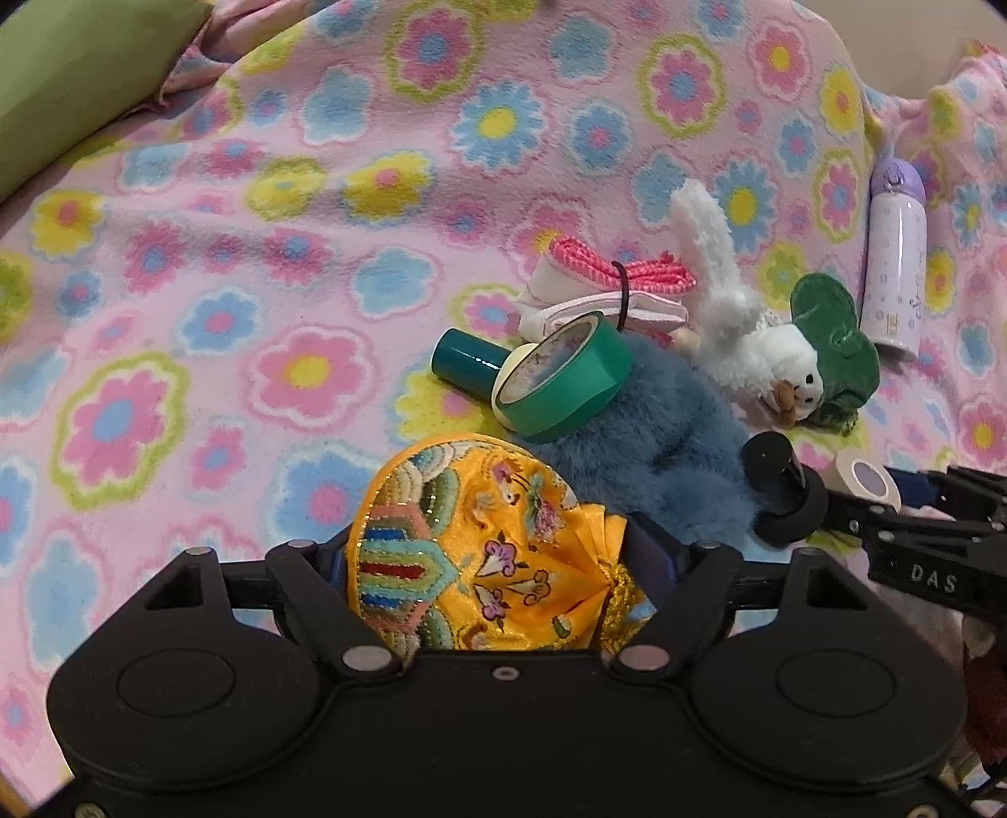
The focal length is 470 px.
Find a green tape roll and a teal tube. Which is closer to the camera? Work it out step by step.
Green tape roll: at (561, 378), depth ≈ 13.7 cm
Teal tube: at (472, 362), depth ≈ 20.0 cm
Compare the depths: 13.7 < 20.0
Answer: green tape roll
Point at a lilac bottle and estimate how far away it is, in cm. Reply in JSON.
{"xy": [894, 265], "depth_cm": 28.8}
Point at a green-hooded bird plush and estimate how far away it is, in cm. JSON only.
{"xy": [825, 359], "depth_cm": 20.9}
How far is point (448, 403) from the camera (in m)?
0.205
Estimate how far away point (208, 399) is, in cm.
17.2
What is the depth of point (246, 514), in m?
0.147
